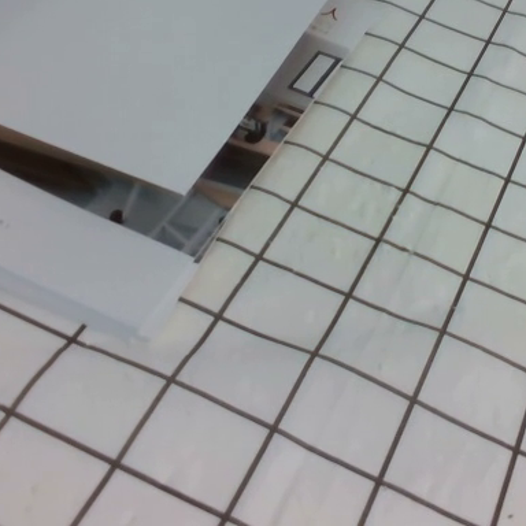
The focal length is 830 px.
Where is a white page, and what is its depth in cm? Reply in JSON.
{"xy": [2, 230], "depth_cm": 36.7}
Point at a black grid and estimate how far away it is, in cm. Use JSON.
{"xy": [378, 239], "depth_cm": 40.8}
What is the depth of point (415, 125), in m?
0.468
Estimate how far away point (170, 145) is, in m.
0.393
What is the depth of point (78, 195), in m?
0.386
